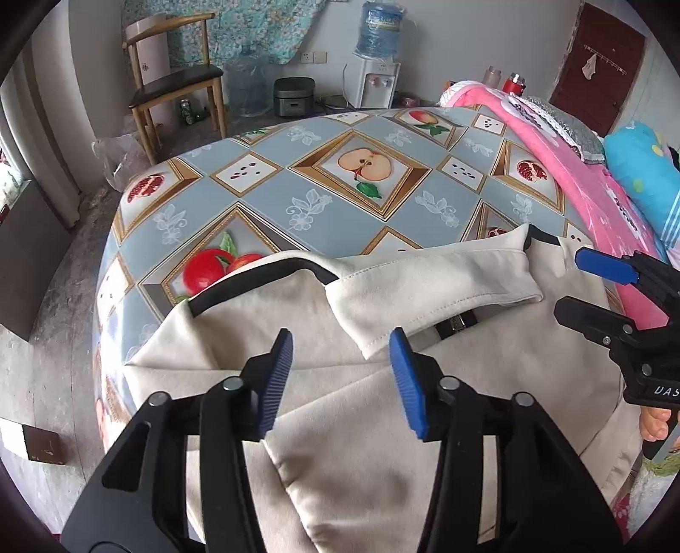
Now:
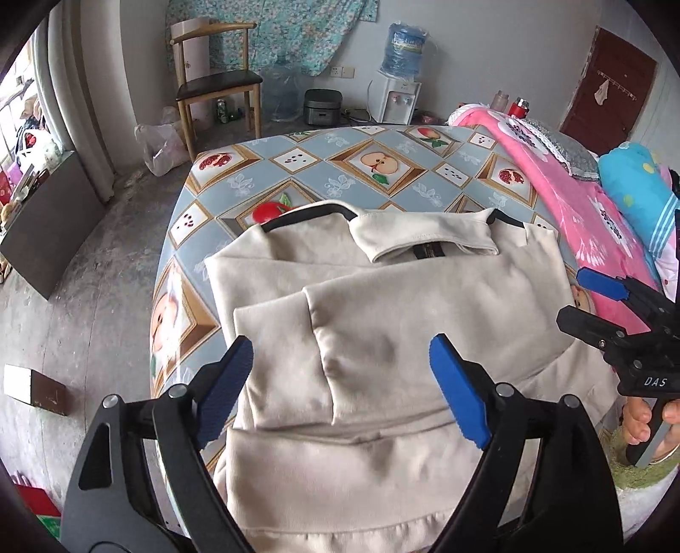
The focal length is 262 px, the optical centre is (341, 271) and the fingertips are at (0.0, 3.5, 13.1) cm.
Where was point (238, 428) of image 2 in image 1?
out of view
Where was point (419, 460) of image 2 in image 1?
out of view
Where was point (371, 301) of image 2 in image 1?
[371, 426]
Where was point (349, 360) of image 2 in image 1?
[344, 521]
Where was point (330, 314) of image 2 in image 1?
[307, 458]
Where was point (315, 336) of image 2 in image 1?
[289, 496]
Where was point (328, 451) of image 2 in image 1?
out of view
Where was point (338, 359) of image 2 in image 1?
[328, 523]
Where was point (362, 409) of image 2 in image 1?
out of view
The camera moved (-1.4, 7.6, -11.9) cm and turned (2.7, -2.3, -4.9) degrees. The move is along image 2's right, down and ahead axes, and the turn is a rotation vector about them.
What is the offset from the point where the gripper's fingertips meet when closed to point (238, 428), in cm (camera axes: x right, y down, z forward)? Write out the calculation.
In image 1: out of view, so can't triangulate
Depth by eye ≈ 16.6 cm
Right of the camera ≈ -8.1 cm
Down from the camera ≈ 12.3 cm
Offset = (right, down, depth) - fingertips = (-8.1, 12.3, 16.6) - (0.0, 3.5, 13.1) = (-8.1, 8.8, 3.5) cm
Is that point where the fingertips would close? no
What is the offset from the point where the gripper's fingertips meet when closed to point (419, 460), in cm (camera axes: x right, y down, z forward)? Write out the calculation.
In image 1: out of view, so can't triangulate
Depth by eye ≈ 16.8 cm
Right of the camera ≈ 6.4 cm
Down from the camera ≈ 15.7 cm
Offset = (right, down, depth) - fingertips = (6.4, 15.7, 16.8) - (0.0, 3.5, 13.1) = (6.4, 12.2, 3.7) cm
Is that point where the fingertips would close? no
